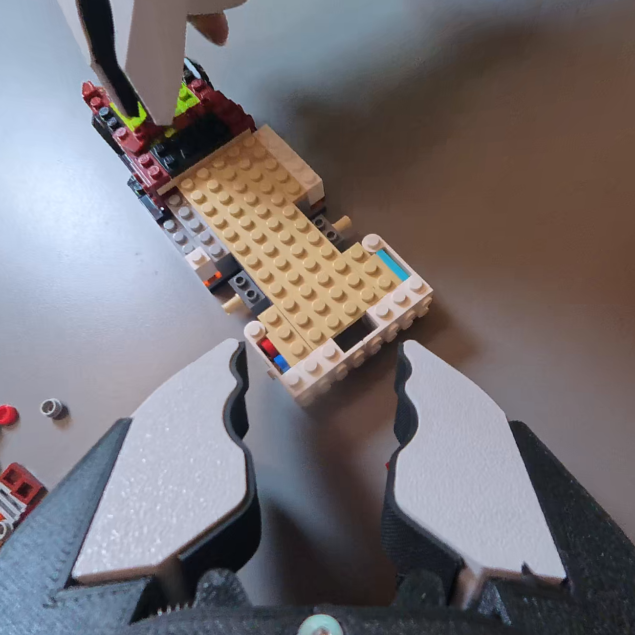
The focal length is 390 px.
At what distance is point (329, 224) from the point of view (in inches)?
6.60

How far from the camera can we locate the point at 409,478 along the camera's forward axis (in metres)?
0.07

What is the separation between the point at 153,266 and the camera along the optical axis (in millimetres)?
186

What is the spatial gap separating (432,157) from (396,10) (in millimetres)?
99

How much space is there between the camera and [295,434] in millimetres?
147

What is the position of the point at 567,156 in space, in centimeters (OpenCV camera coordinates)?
(11.3, -7.0, 18.7)

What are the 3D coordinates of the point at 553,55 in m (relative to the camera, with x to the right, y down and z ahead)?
(0.116, -0.125, 0.213)

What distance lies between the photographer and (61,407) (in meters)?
0.16

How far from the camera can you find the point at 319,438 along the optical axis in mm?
146

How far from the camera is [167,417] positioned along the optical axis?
0.295 ft

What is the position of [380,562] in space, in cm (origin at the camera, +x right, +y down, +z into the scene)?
(2.2, 8.6, 12.5)

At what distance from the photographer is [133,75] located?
0.15 metres

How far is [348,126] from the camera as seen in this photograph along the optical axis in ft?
0.68

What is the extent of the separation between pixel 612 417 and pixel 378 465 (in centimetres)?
8.7
